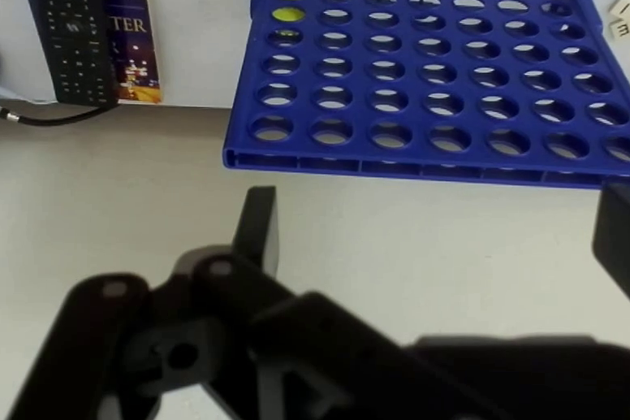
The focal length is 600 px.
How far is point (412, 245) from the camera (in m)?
0.58
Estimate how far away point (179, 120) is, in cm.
68.1
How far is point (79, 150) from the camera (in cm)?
63.5
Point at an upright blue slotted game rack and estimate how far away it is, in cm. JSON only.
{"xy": [412, 75], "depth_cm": 39.9}
